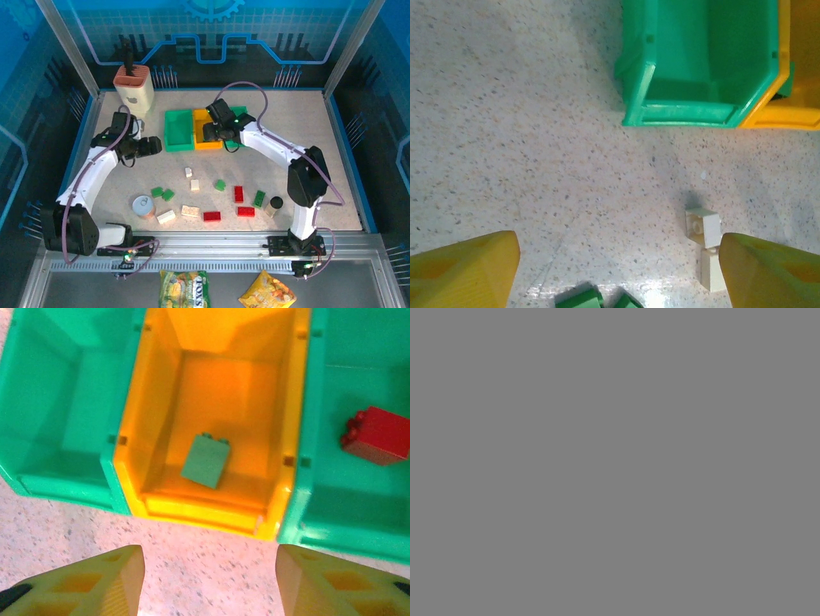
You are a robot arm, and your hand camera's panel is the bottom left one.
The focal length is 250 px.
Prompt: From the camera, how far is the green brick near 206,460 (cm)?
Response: The camera is 21.0 centimeters from the green brick near 206,460.

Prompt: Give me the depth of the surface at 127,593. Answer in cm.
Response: About 7.5 centimeters from the camera.

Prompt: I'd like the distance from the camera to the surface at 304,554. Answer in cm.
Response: That's 8.0 centimeters.

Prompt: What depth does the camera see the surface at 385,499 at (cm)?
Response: Looks like 21.4 centimeters.

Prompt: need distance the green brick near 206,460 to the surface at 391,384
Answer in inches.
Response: 7.2 inches or so.

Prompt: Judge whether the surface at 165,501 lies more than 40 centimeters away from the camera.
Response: No

